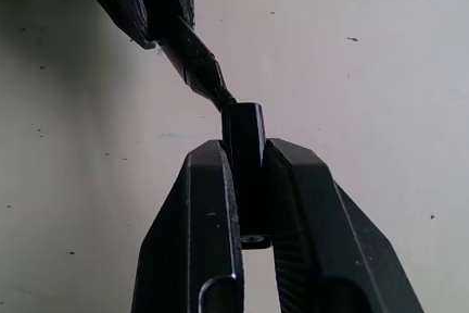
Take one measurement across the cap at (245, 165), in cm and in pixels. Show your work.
True size ≈ 3.4 cm
Edges: (242, 103), (251, 248)
Size in the image = sqrt((251 - 242)^2 + (248 - 103)^2) = 145 px
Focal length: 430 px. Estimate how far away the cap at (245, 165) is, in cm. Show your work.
Distance = focal length * true size / size in the image = 430 * 3.4 / 145 = 10.1 cm
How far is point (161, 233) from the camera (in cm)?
6.8
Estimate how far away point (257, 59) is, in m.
0.17
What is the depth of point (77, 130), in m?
0.15
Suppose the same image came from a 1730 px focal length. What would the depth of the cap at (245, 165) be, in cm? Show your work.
Distance = focal length * true size / size in the image = 1730 * 3.4 / 145 = 40.6 cm
